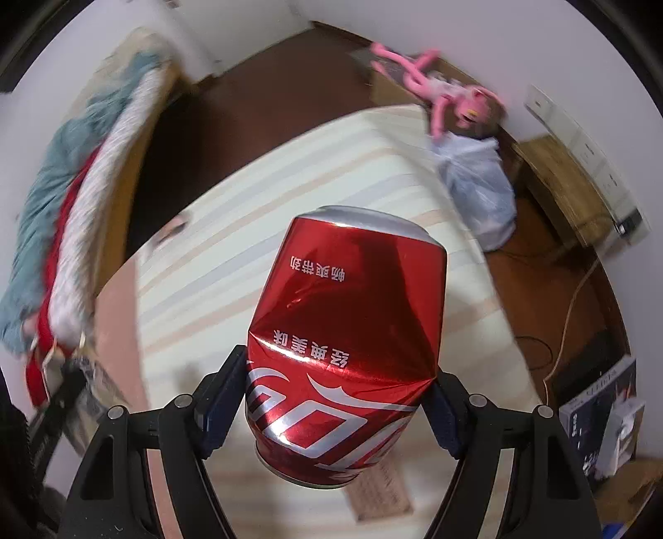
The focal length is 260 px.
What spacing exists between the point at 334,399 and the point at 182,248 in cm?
27.7

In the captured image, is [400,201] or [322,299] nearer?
[322,299]

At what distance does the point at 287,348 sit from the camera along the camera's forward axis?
87 millimetres

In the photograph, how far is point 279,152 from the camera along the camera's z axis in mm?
267

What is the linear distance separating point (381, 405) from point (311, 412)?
0.024m

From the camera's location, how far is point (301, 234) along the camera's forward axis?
0.334 ft

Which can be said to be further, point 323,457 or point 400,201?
point 400,201

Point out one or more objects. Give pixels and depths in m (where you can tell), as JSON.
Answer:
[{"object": "white plastic bag", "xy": [477, 187], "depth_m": 0.527}, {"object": "pink plush toy", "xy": [439, 91], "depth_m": 0.496}, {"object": "wooden stool", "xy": [568, 187]}, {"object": "dented red cola can", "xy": [352, 299], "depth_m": 0.090}]

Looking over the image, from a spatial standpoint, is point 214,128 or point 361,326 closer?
point 361,326

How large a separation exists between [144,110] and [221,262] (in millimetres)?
1163

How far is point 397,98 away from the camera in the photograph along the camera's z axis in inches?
24.01

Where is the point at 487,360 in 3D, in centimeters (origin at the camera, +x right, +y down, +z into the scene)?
(11.2, 5.6, 15.1)

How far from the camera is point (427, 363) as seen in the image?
0.271 ft

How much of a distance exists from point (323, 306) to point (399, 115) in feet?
0.963

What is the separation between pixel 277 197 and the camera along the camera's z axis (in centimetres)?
24.6

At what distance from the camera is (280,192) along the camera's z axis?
0.247 m

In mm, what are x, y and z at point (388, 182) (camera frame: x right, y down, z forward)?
(53, -89, 212)

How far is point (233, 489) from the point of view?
0.177 meters
